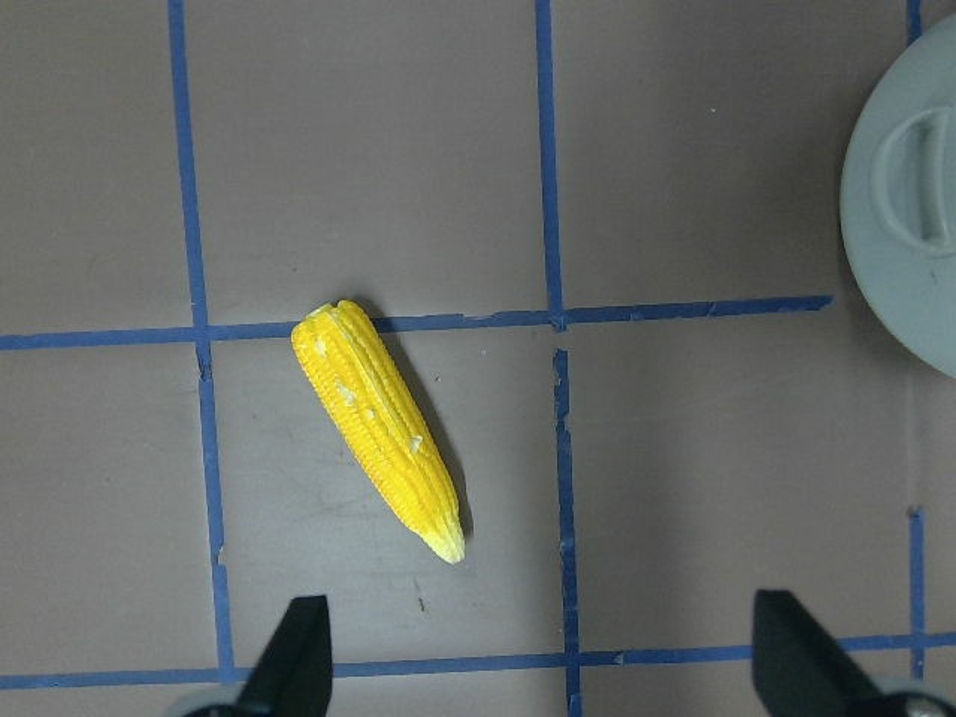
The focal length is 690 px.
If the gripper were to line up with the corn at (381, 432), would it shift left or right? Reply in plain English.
I'd say left.
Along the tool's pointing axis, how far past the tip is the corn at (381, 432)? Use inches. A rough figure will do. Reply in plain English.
About 10 inches.
